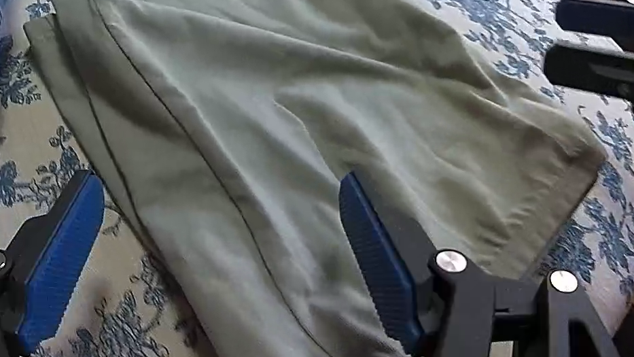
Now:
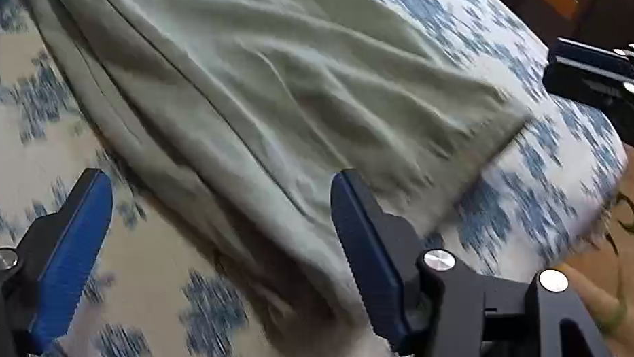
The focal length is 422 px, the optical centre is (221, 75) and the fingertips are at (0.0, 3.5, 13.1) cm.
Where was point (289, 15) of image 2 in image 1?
[337, 45]
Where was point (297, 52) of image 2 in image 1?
[350, 95]
